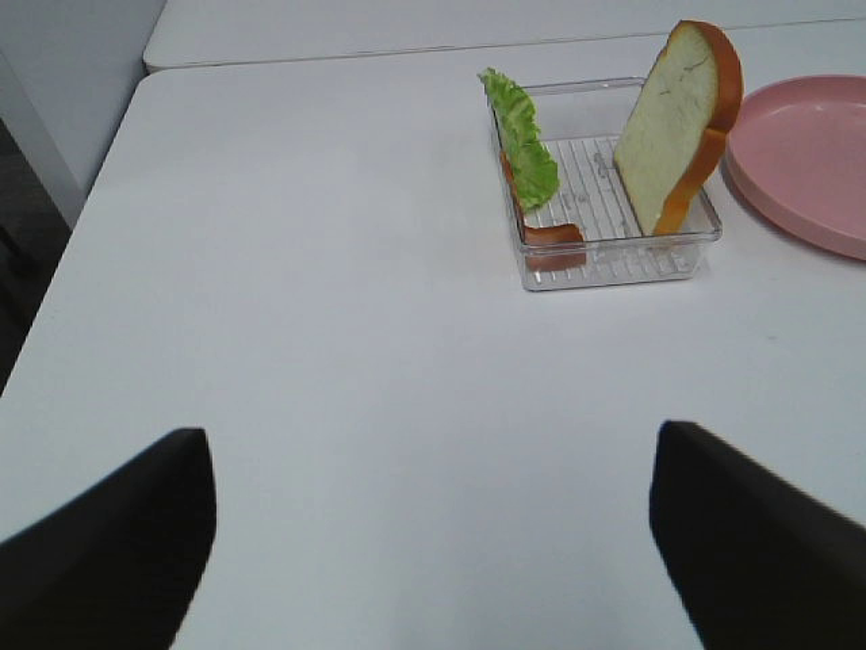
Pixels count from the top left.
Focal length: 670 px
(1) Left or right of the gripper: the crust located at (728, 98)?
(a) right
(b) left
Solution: (a)
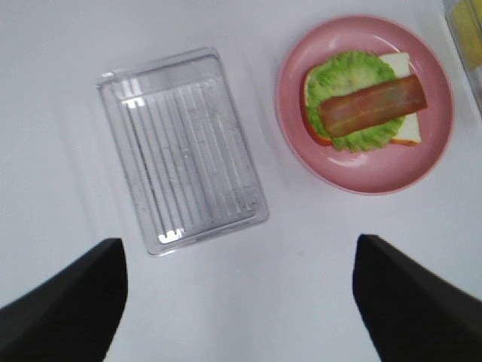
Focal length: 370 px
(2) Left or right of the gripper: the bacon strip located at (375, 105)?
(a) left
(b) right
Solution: (b)
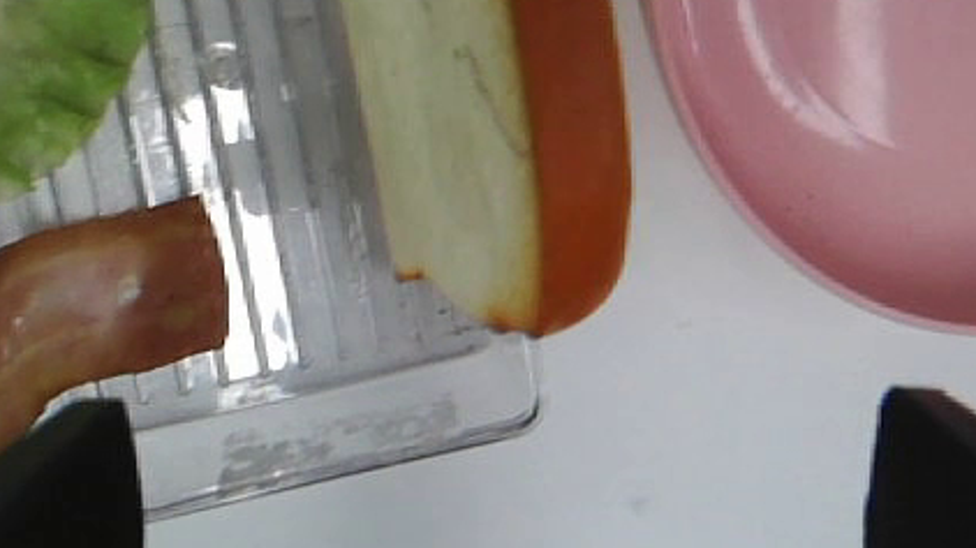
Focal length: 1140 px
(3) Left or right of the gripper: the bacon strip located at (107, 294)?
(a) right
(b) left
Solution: (b)
